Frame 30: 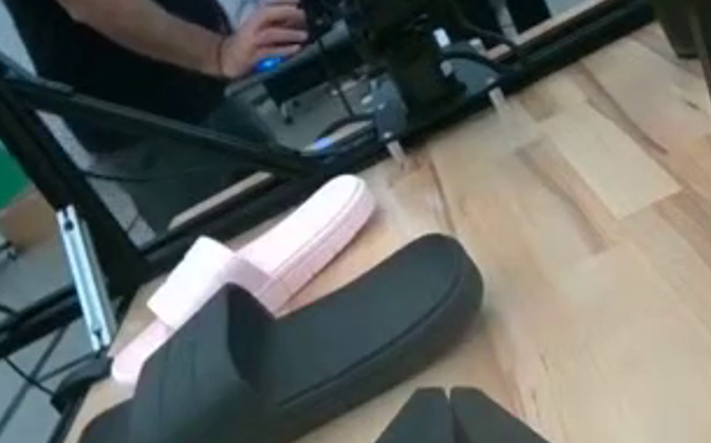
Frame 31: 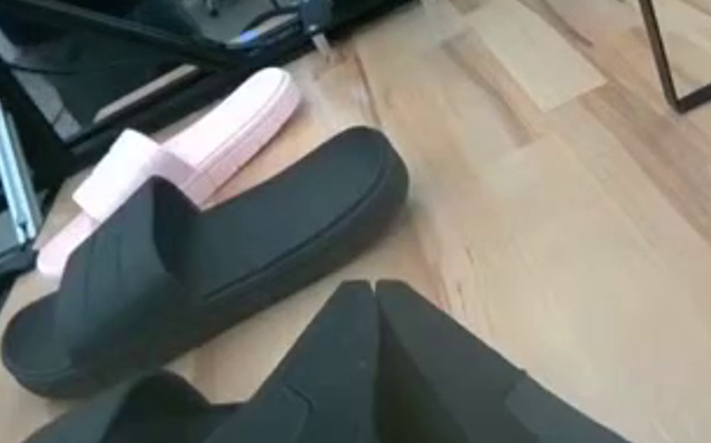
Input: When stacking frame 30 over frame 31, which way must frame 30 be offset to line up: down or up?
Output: up
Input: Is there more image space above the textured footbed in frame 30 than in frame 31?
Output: yes
